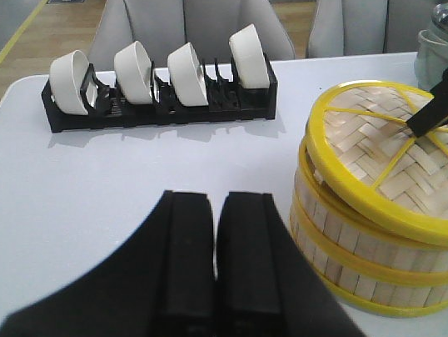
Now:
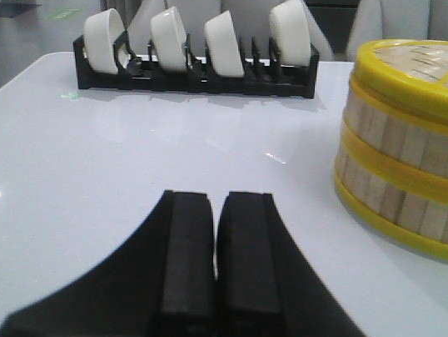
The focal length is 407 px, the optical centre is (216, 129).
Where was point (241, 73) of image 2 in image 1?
[206, 103]
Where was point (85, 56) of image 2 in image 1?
[53, 100]
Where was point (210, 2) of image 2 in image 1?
[171, 2]
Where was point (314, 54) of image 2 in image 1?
[272, 82]
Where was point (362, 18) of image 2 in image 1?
[322, 5]
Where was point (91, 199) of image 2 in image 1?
hidden
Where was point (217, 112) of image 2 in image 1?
[187, 148]
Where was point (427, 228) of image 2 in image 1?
[361, 293]
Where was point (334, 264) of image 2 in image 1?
hidden
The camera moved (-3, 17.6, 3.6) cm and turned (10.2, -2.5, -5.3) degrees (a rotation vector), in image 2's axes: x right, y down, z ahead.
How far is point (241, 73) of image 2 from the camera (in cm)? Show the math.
Same point in image 1: (206, 103)
Lens distortion: small
With the camera's turn undone = (206, 103) rotated by (-10.2, 2.5, 5.3) degrees = (223, 176)
Disparity in y = 176 − 73 = 103 px
Pixels from centre = 176 − 129 = 47 px
Depth = (focal length × move down − pixels from centre × move ahead) ÷ disparity = (407 × 17.6 − 47 × 3.6) ÷ 103 = (7163.2 − 169.2) ÷ 103 = 6994 ÷ 103 = 67.9 cm
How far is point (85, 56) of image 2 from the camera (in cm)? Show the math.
Same point in image 1: (53, 100)
Lens distortion: small
With the camera's turn undone = (53, 100) rotated by (-10.2, 2.5, 5.3) degrees = (73, 159)
Disparity in y = 159 − 56 = 103 px
Pixels from centre = 159 − 129 = 30 px
Depth = (focal length × move down − pixels from centre × move ahead) ÷ disparity = (407 × 17.6 − 30 × 3.6) ÷ 103 = (7163.2 − 108) ÷ 103 = 7055.2 ÷ 103 = 68.5 cm
